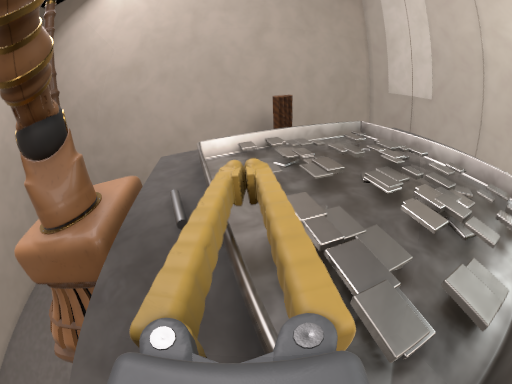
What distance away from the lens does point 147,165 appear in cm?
194.3

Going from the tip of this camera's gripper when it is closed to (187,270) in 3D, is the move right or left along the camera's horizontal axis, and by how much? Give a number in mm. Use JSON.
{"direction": "left", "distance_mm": 19}

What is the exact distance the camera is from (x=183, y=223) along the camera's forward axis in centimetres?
29.4

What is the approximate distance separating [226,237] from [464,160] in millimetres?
591

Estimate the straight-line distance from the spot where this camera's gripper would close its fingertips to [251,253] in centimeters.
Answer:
8.7

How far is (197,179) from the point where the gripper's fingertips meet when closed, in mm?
265

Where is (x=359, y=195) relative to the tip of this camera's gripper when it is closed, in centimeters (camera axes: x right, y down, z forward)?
(18.7, 2.1, 9.3)

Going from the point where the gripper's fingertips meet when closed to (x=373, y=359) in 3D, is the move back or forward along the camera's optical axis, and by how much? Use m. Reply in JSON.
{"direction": "back", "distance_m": 0.127}

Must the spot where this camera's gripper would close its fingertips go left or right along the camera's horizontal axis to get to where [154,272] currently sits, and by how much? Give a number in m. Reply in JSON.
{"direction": "left", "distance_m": 0.111}

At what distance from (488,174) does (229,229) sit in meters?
0.592

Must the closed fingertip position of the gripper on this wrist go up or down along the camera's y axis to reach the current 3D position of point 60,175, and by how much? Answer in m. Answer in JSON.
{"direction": "up", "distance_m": 0.022}

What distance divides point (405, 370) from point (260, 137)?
1.971 ft

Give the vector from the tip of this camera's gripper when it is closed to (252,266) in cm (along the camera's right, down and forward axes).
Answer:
(0.8, 9.6, -1.6)

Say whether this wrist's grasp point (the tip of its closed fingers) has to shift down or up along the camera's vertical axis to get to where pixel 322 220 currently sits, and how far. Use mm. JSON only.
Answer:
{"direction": "down", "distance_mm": 47}

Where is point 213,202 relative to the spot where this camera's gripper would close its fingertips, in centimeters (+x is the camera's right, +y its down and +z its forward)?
(-1.8, 2.3, -8.4)

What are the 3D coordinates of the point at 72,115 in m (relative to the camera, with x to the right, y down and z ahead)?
(-1.895, -0.790, 1.478)

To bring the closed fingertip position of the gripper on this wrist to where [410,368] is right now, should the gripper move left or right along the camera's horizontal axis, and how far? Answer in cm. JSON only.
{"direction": "right", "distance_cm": 13.0}

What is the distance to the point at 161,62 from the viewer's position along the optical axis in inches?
61.16

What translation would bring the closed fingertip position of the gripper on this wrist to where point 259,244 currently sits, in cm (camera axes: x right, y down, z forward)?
(1.6, 7.9, 1.6)

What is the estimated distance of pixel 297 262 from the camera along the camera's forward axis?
0.087 meters
